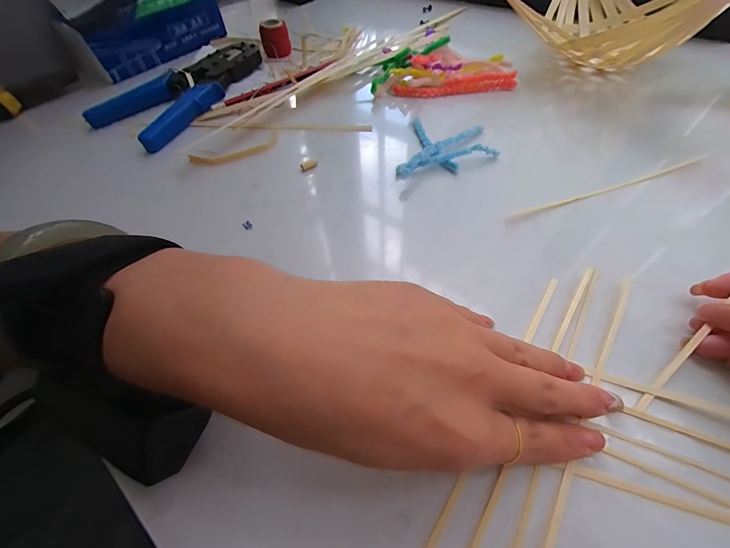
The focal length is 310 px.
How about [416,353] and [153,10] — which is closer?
[416,353]

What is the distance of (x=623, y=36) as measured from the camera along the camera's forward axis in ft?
0.856

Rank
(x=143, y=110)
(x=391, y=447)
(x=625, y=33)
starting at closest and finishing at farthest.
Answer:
(x=391, y=447), (x=625, y=33), (x=143, y=110)

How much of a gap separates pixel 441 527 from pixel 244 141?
33.5 cm

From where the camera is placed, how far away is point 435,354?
0.104 m

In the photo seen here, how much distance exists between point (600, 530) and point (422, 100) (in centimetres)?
35.1

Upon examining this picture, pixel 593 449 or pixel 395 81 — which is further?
pixel 395 81

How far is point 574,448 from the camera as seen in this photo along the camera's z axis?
0.426ft

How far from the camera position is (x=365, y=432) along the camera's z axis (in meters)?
0.095

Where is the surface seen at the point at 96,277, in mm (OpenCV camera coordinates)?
(-87, 1, 100)

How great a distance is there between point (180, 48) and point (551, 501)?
1.907ft

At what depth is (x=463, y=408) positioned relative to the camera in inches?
3.92

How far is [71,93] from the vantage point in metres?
0.377

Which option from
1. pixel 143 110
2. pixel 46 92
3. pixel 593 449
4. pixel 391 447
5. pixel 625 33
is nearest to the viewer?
pixel 391 447

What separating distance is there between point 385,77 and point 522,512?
0.363 m

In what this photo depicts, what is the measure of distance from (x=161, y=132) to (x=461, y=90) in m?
0.301

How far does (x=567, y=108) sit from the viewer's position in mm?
338

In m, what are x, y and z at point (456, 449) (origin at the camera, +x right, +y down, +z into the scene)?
(0.028, 0.054, 0.096)

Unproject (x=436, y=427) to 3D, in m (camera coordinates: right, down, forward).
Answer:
(0.022, 0.048, 0.096)

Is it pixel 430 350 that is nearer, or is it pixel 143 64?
pixel 430 350

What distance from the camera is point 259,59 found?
1.237 feet

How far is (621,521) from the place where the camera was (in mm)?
123

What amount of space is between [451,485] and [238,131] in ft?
1.048
